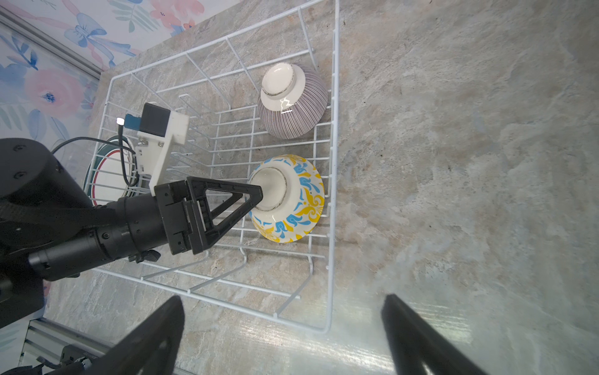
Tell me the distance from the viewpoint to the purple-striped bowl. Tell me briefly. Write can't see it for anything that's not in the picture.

28.3 cm, roughly.

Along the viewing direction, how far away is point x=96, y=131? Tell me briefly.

64.0 cm from the camera.

